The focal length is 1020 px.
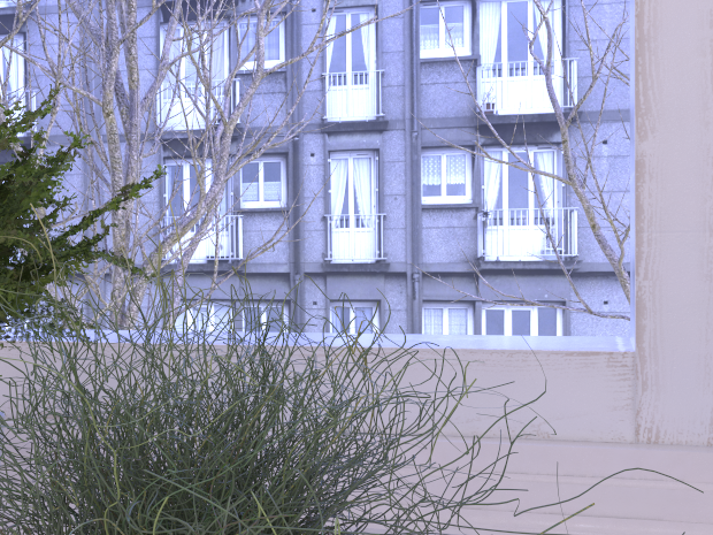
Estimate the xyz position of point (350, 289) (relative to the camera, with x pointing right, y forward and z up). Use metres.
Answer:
(-0.03, 4.71, -0.10)

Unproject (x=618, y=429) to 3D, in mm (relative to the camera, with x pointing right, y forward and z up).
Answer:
(312, 1235, -194)

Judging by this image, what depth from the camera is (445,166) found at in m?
4.59

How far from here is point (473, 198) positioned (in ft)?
15.0

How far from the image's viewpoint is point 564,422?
1249mm

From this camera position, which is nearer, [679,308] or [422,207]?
[679,308]

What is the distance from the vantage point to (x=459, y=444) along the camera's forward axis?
1243 mm

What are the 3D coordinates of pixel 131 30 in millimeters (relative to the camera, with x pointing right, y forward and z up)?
(-642, 2886, 676)

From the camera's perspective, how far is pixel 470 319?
4587 millimetres

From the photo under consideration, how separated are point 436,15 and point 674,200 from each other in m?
3.53

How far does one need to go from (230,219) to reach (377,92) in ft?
3.00

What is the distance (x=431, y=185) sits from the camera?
182 inches

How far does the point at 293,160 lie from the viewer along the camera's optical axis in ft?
15.6

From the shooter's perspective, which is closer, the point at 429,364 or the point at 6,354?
the point at 429,364

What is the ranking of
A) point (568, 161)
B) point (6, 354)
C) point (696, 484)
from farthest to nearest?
point (568, 161)
point (6, 354)
point (696, 484)

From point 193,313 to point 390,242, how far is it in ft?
3.36

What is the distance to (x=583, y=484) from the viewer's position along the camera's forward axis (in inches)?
47.5

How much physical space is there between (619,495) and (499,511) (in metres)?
0.14

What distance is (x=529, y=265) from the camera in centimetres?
452

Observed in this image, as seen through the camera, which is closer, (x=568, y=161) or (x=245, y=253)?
(x=568, y=161)

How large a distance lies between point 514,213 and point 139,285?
6.35 feet

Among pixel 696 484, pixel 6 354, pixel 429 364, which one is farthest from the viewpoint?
pixel 6 354

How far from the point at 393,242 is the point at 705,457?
3.50 metres
